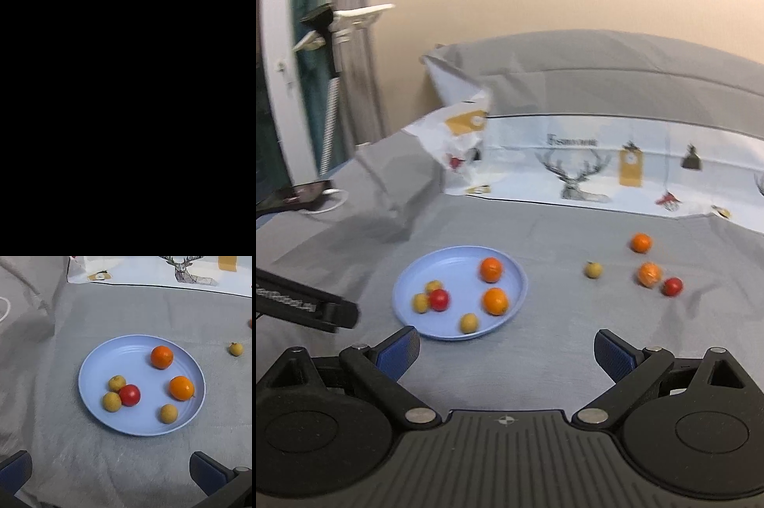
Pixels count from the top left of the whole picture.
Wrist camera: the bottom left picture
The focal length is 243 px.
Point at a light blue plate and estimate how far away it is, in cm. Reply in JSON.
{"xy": [93, 369], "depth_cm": 39.5}
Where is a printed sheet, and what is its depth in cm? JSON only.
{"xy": [185, 258], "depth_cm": 62.3}
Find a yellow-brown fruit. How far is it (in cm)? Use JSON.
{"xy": [236, 349], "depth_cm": 42.0}
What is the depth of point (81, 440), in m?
0.338
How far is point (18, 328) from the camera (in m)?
0.328
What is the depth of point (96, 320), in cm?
49.5
